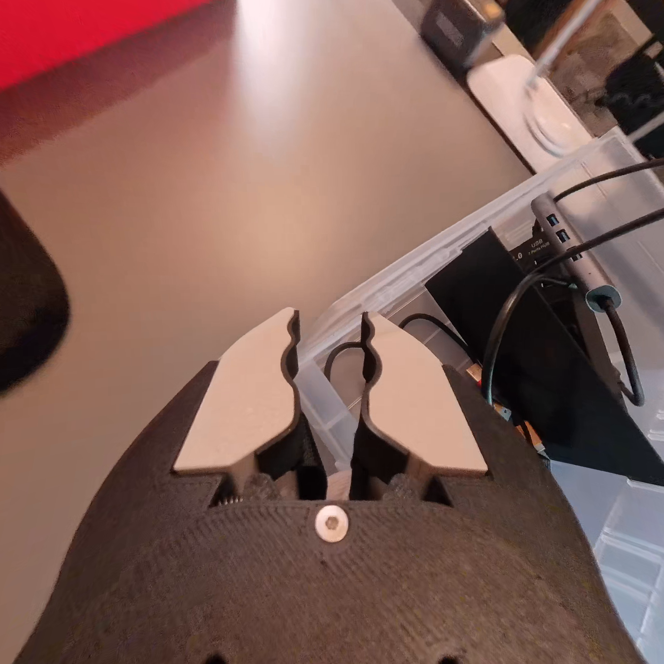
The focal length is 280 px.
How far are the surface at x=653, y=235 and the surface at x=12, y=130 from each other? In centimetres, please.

Roughly 52 cm.

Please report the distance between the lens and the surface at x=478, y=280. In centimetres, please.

Roughly 20 cm.

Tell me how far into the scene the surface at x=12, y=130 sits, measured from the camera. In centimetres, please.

Roughly 17 cm.

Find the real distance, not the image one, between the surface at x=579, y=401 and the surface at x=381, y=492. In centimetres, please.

Roughly 15 cm.

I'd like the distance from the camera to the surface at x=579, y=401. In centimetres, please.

Roughly 19 cm.

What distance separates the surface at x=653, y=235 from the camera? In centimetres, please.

Roughly 27 cm.

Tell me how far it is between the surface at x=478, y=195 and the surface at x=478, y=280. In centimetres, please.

Roughly 15 cm.

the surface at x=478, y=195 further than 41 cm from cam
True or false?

False.

